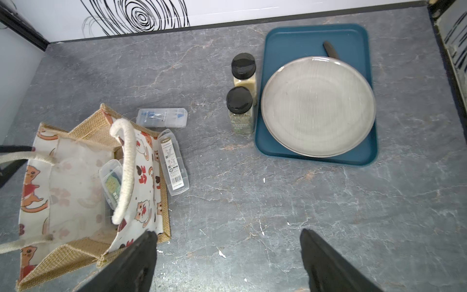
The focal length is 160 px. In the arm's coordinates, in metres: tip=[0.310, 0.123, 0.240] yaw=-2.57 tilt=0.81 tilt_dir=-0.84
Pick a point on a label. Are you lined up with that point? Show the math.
Label: pixel (166, 143)
Where the gripper would land if lowered vertically: (249, 217)
Gap right in the image ≈ -0.186 m
Gap up in the image ≈ 0.145 m
Image right, in the arm's axes = (cos(yaw), sin(yaw)) = (cos(-2.57), sin(-2.57)) = (-0.841, -0.541)
Image up, in the arm's axes = (-sin(yaw), cos(yaw)) = (0.541, -0.841)
Move = gap right × image right + gap up × image up = -0.186 × (-0.841, -0.541) + 0.145 × (0.541, -0.841) = (0.235, -0.021) m
Goal = tip + move = (0.310, 0.123) + (0.235, -0.021) = (0.545, 0.102) m
Length of the move = √(0.235² + (-0.021)²) = 0.236 m
Lined up (within 0.02 m)? 0.236 ≥ 0.02, so no
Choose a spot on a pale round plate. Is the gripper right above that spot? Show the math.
Pale round plate: pixel (318, 105)
Where the gripper would land if lowered vertically: (249, 217)
Gap right in the image ≈ 0.148 m
Gap up in the image ≈ 0.199 m
Image right, in the arm's axes = (cos(yaw), sin(yaw)) = (cos(-2.57), sin(-2.57)) = (-0.841, -0.541)
Image up, in the arm's axes = (-sin(yaw), cos(yaw)) = (0.541, -0.841)
Move = gap right × image right + gap up × image up = 0.148 × (-0.841, -0.541) + 0.199 × (0.541, -0.841) = (-0.017, -0.247) m
Goal = tip + move = (0.310, 0.123) + (-0.017, -0.247) = (0.293, -0.124) m
Length of the move = √((-0.017)² + (-0.247)²) = 0.248 m
Lined up (within 0.02 m)? 0.248 ≥ 0.02, so no
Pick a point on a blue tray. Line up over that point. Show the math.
Blue tray: pixel (292, 43)
Where the gripper would land if lowered vertically: (249, 217)
Gap right in the image ≈ 0.117 m
Gap up in the image ≈ 0.363 m
Image right, in the arm's axes = (cos(yaw), sin(yaw)) = (cos(-2.57), sin(-2.57)) = (-0.841, -0.541)
Image up, in the arm's axes = (-sin(yaw), cos(yaw)) = (0.541, -0.841)
Move = gap right × image right + gap up × image up = 0.117 × (-0.841, -0.541) + 0.363 × (0.541, -0.841) = (0.098, -0.369) m
Goal = tip + move = (0.310, 0.123) + (0.098, -0.369) = (0.408, -0.246) m
Length of the move = √(0.098² + (-0.369)²) = 0.382 m
Lined up already (within 0.02 m)? 0.382 ≥ 0.02, so no
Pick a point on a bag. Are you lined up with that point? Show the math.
Bag: pixel (65, 196)
Where the gripper would land if lowered vertically: (249, 217)
Gap right in the image ≈ -0.309 m
Gap up in the image ≈ 0.030 m
Image right, in the arm's axes = (cos(yaw), sin(yaw)) = (cos(-2.57), sin(-2.57)) = (-0.841, -0.541)
Image up, in the arm's axes = (-sin(yaw), cos(yaw)) = (0.541, -0.841)
Move = gap right × image right + gap up × image up = -0.309 × (-0.841, -0.541) + 0.030 × (0.541, -0.841) = (0.276, 0.142) m
Goal = tip + move = (0.310, 0.123) + (0.276, 0.142) = (0.586, 0.265) m
Length of the move = √(0.276² + 0.142²) = 0.310 m
Lined up (within 0.02 m)? 0.310 ≥ 0.02, so no
